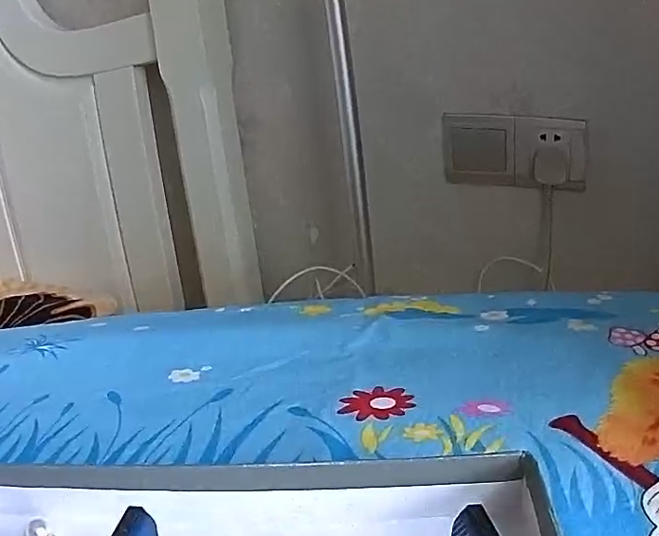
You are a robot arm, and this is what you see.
pixel 151,55 → pixel 217,224 length (m): 0.25
lens-to-pixel 405,463 distance (m): 0.22
pixel 78,189 z distance from camera (m): 0.83
pixel 217,224 camera distance (m): 0.77
